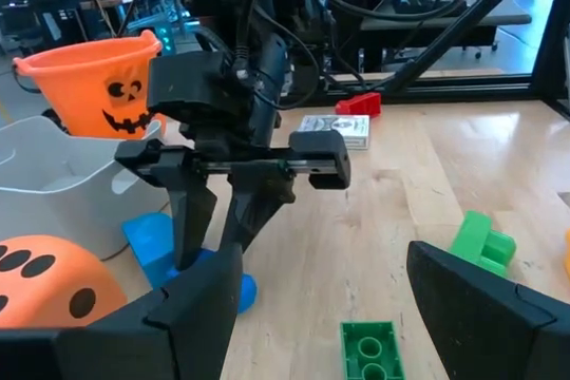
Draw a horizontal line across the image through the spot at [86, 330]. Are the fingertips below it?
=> no
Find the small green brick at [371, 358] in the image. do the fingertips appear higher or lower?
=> higher
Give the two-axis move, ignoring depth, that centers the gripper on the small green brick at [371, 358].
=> 3.3 centimetres to the right / 9.2 centimetres down
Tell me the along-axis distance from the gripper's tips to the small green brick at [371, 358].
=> 4.7 centimetres
